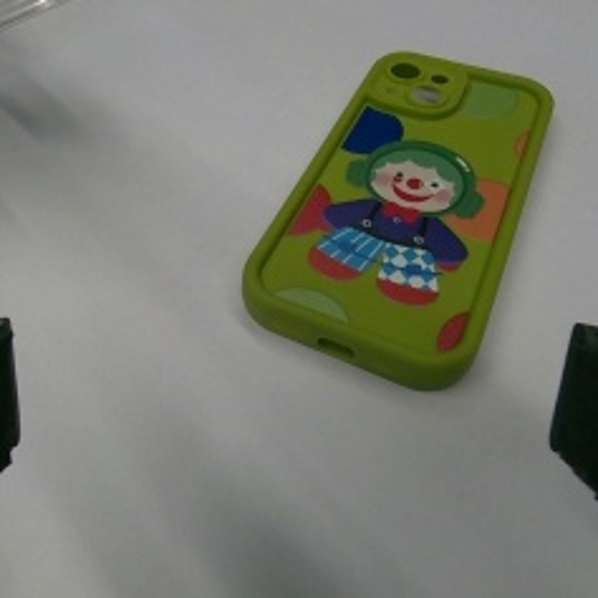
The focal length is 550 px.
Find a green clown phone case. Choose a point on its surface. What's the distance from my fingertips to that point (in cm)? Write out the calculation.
Where the fingertips would meet: pixel (272, 337), depth ≈ 11.2 cm
Green clown phone case: pixel (377, 263), depth ≈ 17.9 cm
Forward = object depth - fingertip depth = 17.9 - 11.2 = 6.7 cm
Right of the fingertips ≈ 3.9 cm
Down from the fingertips ≈ -1.9 cm
Distance = √(forward² + right² + down²) = √(6.7² + 3.9² + (-1.9)²) = 8.0 cm
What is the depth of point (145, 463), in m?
0.158
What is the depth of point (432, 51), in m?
0.262
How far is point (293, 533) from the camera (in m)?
0.143
